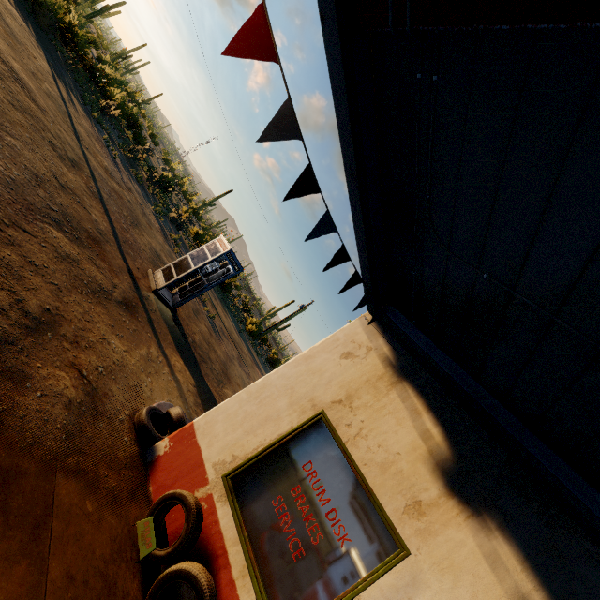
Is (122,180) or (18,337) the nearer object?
(18,337)

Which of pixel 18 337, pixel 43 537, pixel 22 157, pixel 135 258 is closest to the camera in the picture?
pixel 43 537

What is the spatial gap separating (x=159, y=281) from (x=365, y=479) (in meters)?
8.27

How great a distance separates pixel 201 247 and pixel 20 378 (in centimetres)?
727

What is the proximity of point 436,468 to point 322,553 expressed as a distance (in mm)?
1541

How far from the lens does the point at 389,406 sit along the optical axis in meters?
3.95

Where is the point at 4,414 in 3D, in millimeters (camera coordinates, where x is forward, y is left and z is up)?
(2830, 2790, -1083)

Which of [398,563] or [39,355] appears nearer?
[398,563]

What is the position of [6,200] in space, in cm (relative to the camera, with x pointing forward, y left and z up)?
(466, 457, 155)

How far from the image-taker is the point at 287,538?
3383 millimetres

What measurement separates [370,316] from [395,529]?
278cm

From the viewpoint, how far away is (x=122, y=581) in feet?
9.61

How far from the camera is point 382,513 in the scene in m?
3.24

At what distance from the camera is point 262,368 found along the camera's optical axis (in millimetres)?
29016

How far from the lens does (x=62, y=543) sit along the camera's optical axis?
103 inches

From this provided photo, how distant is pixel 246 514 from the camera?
11.9 ft

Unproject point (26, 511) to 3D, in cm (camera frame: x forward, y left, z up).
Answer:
(248, 226, -175)

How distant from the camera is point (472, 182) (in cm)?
222

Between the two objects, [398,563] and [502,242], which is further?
[398,563]

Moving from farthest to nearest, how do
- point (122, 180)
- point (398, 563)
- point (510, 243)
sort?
point (122, 180)
point (398, 563)
point (510, 243)

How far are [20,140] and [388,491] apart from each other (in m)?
9.20

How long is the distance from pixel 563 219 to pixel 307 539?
380 centimetres

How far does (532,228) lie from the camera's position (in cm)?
200
